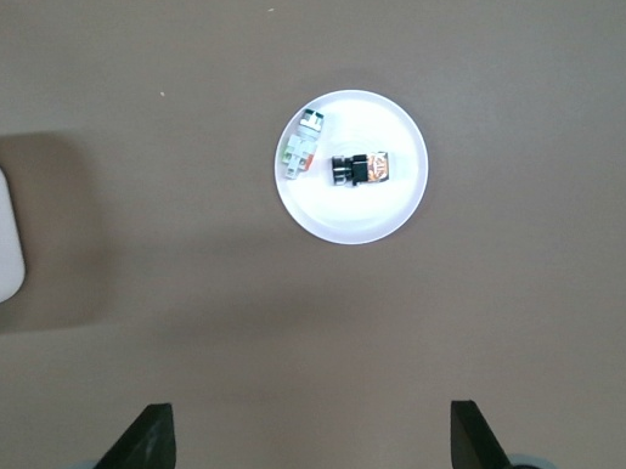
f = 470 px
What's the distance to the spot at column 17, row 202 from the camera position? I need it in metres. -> 0.632
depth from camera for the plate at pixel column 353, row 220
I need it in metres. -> 0.592
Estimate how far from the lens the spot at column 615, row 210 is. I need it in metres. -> 0.554
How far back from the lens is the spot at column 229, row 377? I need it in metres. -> 0.636
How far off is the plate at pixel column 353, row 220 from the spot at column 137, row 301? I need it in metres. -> 0.304
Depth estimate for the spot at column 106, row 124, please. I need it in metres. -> 0.606
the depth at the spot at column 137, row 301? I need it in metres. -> 0.635
